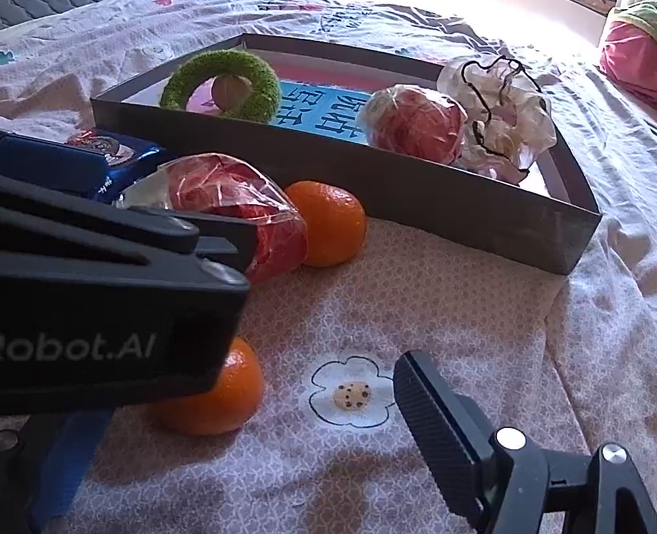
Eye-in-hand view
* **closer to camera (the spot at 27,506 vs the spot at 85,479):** The spot at 27,506
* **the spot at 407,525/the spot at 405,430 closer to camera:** The spot at 407,525
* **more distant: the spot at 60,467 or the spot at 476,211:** The spot at 476,211
